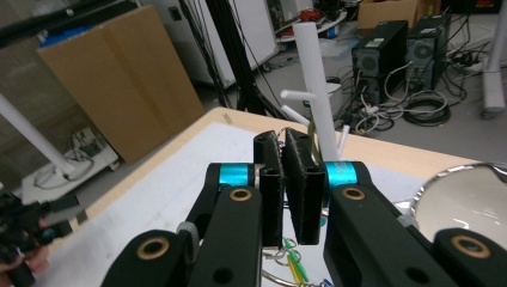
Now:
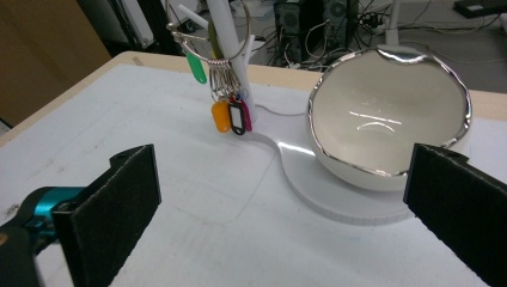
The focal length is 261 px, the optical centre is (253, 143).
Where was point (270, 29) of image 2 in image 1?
[346, 68]
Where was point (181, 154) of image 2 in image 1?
hidden
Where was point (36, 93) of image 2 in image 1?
[137, 128]
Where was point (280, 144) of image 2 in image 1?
hidden
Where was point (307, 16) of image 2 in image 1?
[388, 59]
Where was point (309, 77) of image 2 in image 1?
[398, 151]
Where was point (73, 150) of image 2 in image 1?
[176, 206]
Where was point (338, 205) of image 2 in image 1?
out of view
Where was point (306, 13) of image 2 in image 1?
[386, 57]
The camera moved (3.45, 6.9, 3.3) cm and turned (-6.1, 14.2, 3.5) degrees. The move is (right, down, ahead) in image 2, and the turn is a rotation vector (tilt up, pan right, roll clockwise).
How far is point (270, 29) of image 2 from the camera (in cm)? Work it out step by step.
In image 1: (346, 68)
Lens distortion: small
With the camera's turn undone = (346, 68) rotated by (6.1, -14.2, -3.5) degrees = (274, 38)
Disparity in y = 38 − 29 = 9 px, too small to triangulate
Depth by eye ≈ 205.5 cm
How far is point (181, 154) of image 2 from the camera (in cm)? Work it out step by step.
In image 1: hidden, so can't triangulate
Depth by eye ≈ 35.8 cm
